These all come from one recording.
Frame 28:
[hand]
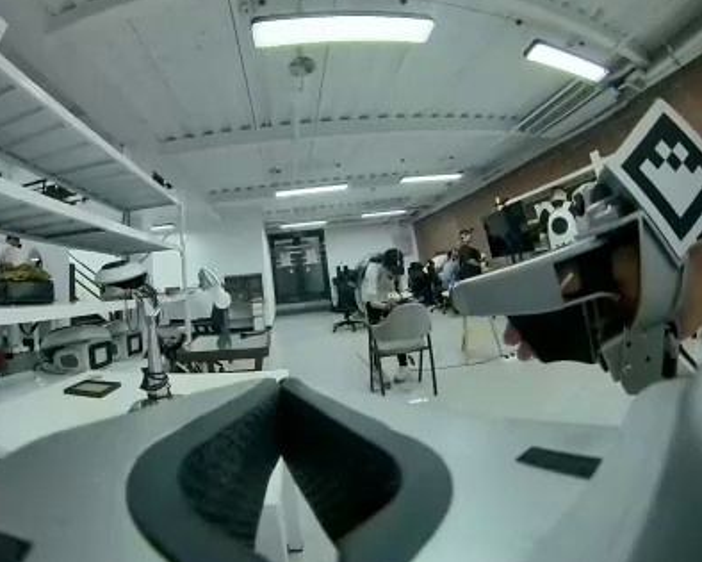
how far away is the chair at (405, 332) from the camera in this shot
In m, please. 2.12 m.
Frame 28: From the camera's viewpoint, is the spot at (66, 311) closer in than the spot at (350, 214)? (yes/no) Yes.
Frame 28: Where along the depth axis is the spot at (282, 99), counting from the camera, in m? 2.21 m.
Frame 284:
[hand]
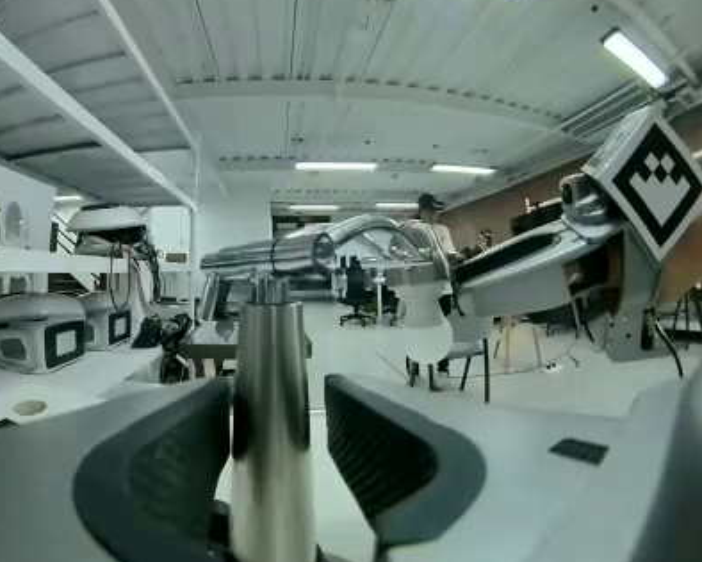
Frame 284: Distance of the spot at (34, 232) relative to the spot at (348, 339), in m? 4.28 m.
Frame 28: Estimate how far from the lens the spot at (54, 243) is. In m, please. 0.97 m.
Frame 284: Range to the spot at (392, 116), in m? 3.03 m.
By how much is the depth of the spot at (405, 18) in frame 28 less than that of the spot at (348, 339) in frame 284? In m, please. 2.46 m.
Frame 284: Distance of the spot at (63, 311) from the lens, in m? 0.57 m.
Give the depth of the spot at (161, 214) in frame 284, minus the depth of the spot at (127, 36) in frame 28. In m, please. 2.47 m.
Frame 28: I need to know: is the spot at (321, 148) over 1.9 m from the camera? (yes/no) Yes.
